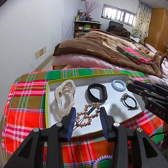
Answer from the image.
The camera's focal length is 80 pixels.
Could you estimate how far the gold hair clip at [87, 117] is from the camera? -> 11.9 centimeters
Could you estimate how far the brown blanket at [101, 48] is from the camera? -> 50.3 centimeters
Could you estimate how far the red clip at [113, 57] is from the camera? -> 49.0 centimeters
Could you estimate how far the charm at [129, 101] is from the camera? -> 21.5 centimeters
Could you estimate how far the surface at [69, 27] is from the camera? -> 158.4 centimeters
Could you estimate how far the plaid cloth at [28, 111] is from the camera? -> 16.6 centimeters
